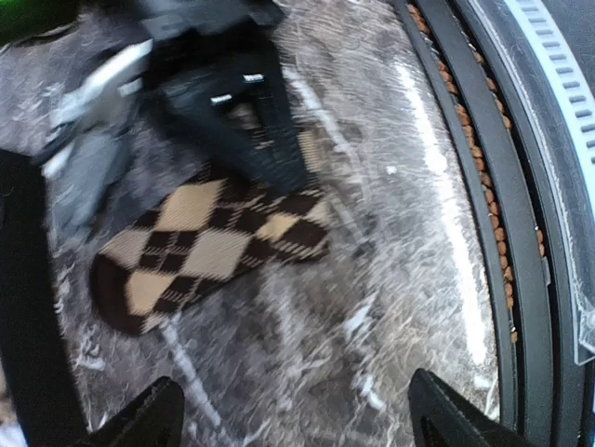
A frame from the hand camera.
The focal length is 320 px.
How far from the camera would you say the surface at (31, 125) is in inches?
The distance between the lens and the surface at (31, 125) is 10.8 inches.
How far from the camera would you say the surface at (556, 316) is in inches?
The distance between the lens and the surface at (556, 316) is 5.8 inches.
How far from the camera would you say the surface at (371, 53) is in inches?
The distance between the lens and the surface at (371, 53) is 7.3 inches.
How far from the camera would you say the surface at (42, 374) is in inches?
The distance between the lens and the surface at (42, 374) is 8.0 inches.
How far from the camera would you say the surface at (466, 380) is in inches?
The distance between the lens and the surface at (466, 380) is 6.3 inches.
